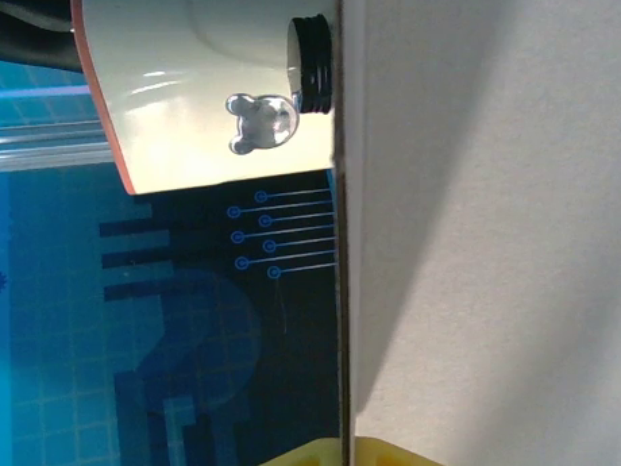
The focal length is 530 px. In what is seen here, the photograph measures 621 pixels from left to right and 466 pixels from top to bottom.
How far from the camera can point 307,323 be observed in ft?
2.199

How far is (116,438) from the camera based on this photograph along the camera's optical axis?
0.593 meters

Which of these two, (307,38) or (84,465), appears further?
(84,465)

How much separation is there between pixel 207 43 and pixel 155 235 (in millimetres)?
462

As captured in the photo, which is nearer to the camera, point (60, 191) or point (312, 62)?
point (312, 62)

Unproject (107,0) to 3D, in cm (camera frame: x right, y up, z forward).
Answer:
(-9.4, 10.8, 25.9)

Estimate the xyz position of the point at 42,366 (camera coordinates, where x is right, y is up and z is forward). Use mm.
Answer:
(-310, -155, 617)

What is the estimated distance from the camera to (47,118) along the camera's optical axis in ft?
2.284

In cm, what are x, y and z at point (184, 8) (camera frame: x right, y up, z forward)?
(-6.0, 10.7, 26.5)

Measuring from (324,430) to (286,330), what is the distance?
0.131 metres

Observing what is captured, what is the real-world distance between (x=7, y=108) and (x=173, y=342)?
1.135ft

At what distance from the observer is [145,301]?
658 millimetres

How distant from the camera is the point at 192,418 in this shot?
610 mm

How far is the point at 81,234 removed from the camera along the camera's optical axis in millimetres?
685

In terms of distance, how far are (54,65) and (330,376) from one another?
18.12 inches

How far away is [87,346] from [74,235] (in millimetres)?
145

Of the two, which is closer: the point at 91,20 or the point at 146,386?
the point at 91,20

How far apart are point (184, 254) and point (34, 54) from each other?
394mm

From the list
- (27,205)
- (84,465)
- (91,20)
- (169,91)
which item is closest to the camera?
(91,20)

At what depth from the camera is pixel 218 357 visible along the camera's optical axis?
64.1cm

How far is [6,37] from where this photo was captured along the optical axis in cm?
30.7

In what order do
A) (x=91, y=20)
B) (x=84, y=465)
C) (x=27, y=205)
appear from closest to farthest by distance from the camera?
(x=91, y=20) → (x=84, y=465) → (x=27, y=205)

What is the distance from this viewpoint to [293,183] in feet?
2.456
